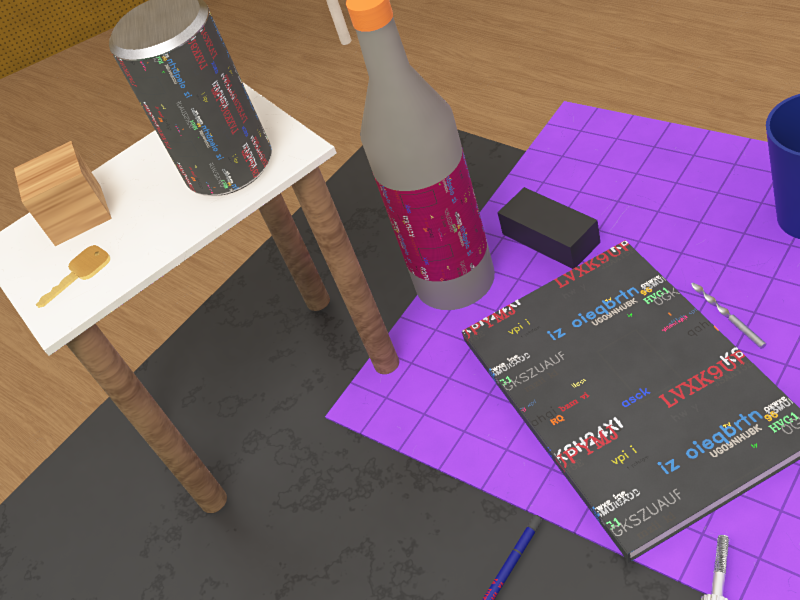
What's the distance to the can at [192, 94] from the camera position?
59.6 cm
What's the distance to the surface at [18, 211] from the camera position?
236.0 cm
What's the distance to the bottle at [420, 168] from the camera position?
74.4 cm
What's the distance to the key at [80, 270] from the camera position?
64.2 cm
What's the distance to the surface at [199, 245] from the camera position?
63.9 cm
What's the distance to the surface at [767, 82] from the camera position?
198.5 cm
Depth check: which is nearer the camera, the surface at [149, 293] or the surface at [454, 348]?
the surface at [454, 348]
